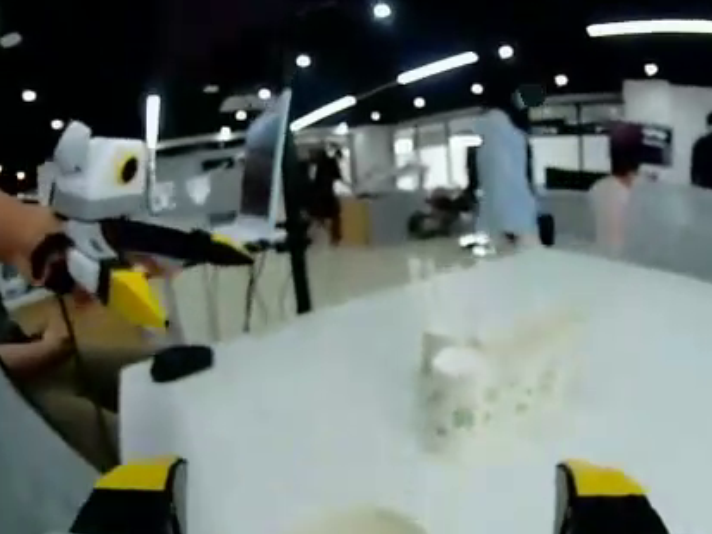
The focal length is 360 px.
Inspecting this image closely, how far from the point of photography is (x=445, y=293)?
70.8cm

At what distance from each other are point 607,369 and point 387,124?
5.472 meters

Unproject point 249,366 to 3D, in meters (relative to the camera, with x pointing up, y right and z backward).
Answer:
(-0.134, -0.148, -0.474)

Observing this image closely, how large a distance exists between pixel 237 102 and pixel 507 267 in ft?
16.839

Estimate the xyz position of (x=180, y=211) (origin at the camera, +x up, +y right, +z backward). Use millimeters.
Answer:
(951, -2806, -5335)

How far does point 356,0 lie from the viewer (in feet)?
9.227

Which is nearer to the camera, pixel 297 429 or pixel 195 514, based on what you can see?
pixel 195 514

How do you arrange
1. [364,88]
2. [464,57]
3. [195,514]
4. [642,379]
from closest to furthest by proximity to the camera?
[195,514], [642,379], [464,57], [364,88]

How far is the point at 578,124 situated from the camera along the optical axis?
433.7 cm

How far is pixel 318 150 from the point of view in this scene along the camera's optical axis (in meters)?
5.457

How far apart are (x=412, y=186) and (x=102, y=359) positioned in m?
5.147

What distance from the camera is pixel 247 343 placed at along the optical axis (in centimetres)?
55.0

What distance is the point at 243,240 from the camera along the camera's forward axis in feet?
1.901

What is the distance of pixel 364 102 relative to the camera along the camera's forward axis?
5279 mm

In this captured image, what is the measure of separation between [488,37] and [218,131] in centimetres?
420.6

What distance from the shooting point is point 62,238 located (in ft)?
0.703

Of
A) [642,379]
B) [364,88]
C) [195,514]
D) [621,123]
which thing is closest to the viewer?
[195,514]

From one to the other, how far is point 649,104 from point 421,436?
529.8 cm

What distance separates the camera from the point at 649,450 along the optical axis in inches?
8.53

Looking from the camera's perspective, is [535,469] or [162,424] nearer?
[535,469]

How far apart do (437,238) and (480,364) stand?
5.406 m

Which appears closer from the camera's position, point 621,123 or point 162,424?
point 162,424

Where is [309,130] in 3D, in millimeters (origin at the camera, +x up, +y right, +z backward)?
(2163, -730, -5425)
